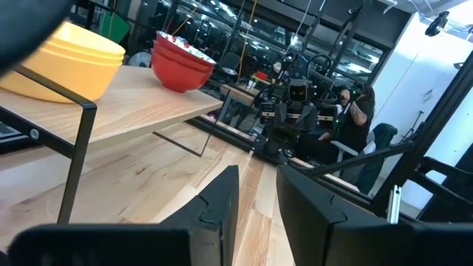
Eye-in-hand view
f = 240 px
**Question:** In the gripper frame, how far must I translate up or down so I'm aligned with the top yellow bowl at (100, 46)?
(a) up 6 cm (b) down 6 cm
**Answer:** a

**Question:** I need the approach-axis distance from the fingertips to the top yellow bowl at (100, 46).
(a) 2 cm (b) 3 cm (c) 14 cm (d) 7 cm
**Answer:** c

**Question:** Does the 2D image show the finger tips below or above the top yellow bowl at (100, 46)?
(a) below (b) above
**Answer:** a

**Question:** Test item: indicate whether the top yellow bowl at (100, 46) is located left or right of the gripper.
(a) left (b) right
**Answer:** a

